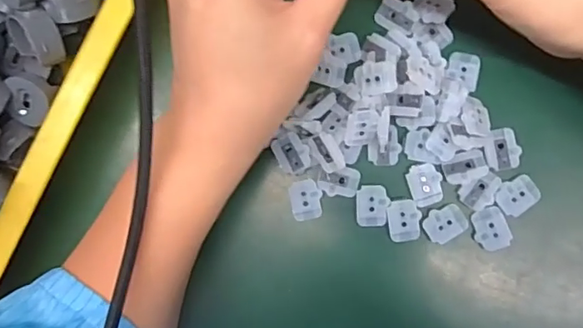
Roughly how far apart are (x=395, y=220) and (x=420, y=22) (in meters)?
0.104

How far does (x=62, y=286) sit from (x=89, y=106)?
8.8 centimetres

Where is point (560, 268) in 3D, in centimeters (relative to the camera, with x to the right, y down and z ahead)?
(14.0, 5.4, 26.9)

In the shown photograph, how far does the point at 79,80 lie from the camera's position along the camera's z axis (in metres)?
0.257

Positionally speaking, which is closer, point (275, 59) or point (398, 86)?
point (275, 59)

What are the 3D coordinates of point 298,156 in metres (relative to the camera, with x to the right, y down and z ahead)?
(0.004, -0.004, 0.271)

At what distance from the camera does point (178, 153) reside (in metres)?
0.223

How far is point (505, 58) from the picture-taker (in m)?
0.277

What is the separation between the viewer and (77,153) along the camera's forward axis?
0.261 m

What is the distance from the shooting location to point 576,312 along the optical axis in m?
0.268

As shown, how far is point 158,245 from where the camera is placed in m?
0.224

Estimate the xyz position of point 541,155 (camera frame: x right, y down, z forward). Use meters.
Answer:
(0.131, -0.005, 0.271)

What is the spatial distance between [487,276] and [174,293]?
160mm

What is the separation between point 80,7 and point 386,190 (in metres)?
0.178

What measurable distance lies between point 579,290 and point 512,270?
0.035m

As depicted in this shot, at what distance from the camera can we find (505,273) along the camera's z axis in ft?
0.887

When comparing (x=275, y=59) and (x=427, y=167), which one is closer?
(x=275, y=59)

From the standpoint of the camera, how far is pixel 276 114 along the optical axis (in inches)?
8.75

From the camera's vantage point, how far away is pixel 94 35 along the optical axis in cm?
25.5

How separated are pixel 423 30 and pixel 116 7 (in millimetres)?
158

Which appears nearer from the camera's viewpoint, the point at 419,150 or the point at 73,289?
the point at 73,289

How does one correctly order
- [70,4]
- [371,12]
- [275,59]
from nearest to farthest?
[275,59], [70,4], [371,12]

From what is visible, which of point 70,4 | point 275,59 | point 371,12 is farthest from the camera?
point 371,12
